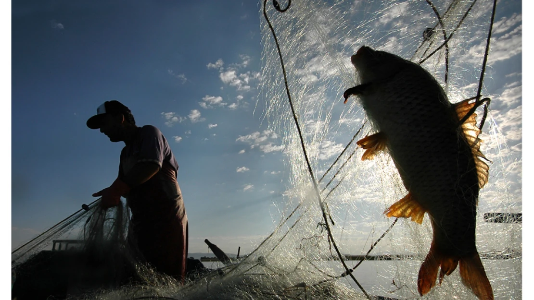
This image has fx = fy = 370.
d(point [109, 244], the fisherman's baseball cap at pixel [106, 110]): 0.91 m
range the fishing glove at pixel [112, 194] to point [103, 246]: 0.28 m
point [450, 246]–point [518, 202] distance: 0.53 m
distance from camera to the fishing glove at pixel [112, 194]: 1.99 m
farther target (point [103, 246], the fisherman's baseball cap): The fisherman's baseball cap
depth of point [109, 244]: 1.88 m
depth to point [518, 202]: 1.70 m
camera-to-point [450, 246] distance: 1.43 m
